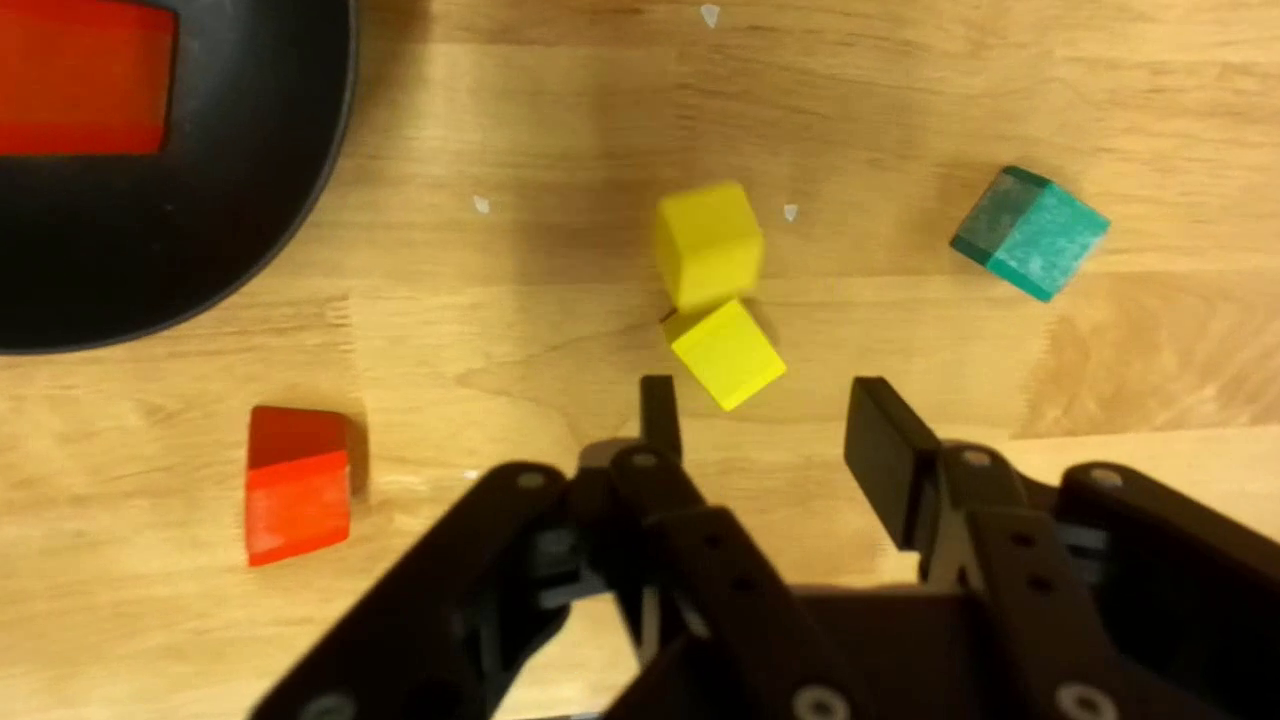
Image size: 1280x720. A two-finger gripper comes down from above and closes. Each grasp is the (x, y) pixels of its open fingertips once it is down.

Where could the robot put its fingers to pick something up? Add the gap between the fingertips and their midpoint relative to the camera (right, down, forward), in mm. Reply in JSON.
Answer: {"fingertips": [[922, 306], [1119, 154]], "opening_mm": 84, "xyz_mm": [137, -48, 269]}

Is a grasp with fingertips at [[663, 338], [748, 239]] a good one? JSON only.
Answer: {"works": false, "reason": "finger_hits_object"}

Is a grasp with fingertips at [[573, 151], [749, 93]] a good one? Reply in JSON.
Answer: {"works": false, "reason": "misses"}

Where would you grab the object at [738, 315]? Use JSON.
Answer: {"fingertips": [[627, 322], [778, 272]]}

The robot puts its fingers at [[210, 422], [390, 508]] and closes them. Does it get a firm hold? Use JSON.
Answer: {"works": true}

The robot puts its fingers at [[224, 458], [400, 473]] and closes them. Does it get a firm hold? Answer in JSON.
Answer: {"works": true}

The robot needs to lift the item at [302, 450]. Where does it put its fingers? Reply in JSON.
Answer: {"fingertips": [[235, 465], [388, 472]]}

